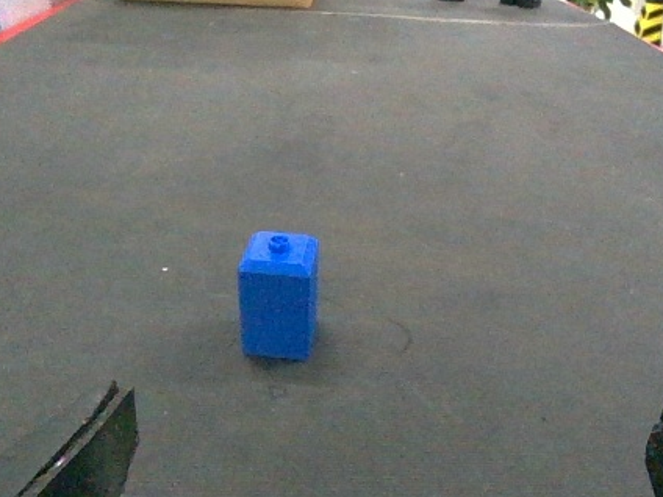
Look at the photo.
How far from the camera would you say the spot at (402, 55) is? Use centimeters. 113.3 centimeters or so.
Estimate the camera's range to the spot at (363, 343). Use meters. I'd say 0.430 meters.
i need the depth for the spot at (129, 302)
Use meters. The depth is 0.463 meters.
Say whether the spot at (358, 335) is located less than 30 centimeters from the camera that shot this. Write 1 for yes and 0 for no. 0
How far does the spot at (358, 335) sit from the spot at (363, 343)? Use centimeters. Roughly 0.8 centimeters in a straight line.
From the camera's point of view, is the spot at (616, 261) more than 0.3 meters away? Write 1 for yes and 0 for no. 1
